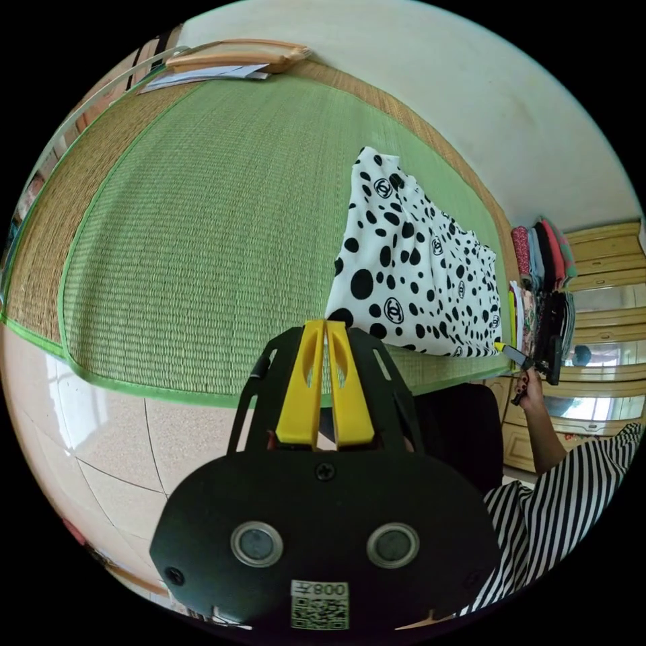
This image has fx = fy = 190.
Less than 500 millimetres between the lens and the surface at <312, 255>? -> Yes.
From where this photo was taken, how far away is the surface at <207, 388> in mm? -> 161 millimetres.
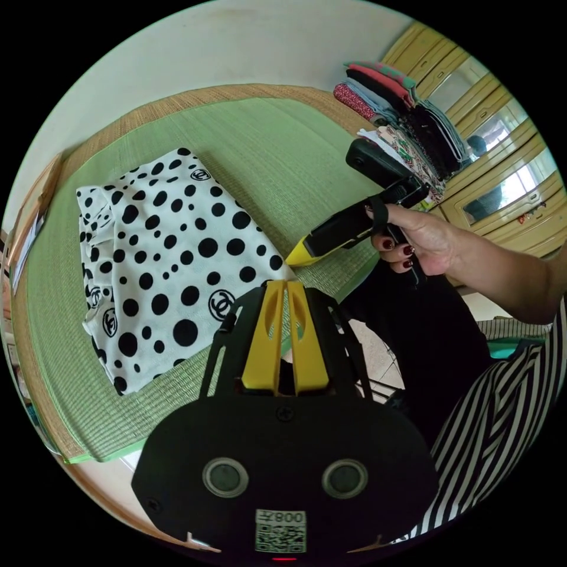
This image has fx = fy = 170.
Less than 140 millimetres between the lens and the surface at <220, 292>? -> No.
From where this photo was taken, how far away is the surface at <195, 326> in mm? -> 171 millimetres.
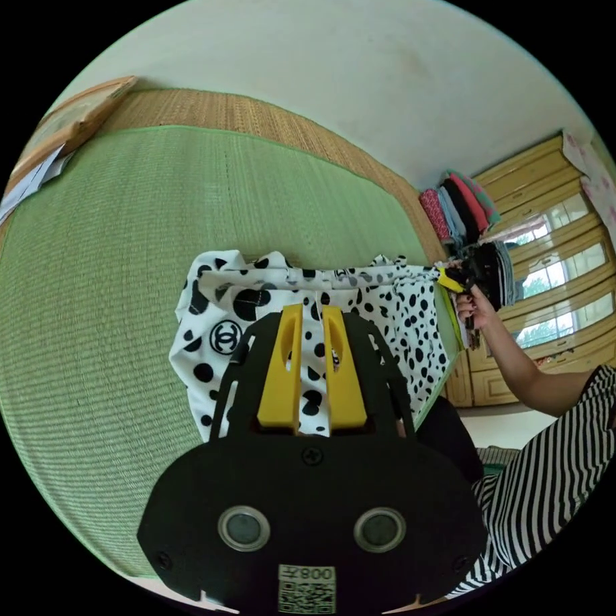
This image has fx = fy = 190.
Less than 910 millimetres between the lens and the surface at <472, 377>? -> No.
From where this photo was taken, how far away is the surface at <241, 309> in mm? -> 198 millimetres.
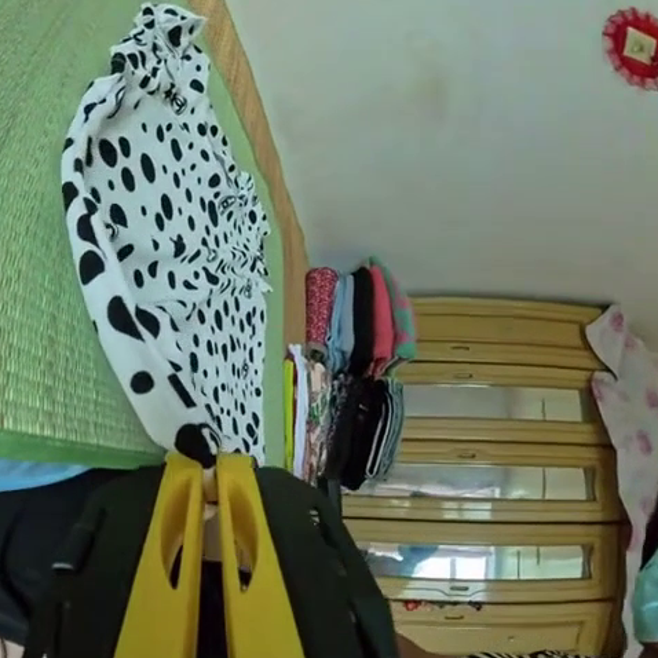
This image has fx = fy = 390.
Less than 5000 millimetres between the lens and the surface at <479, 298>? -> Yes.
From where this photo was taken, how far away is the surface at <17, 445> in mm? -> 150 millimetres.
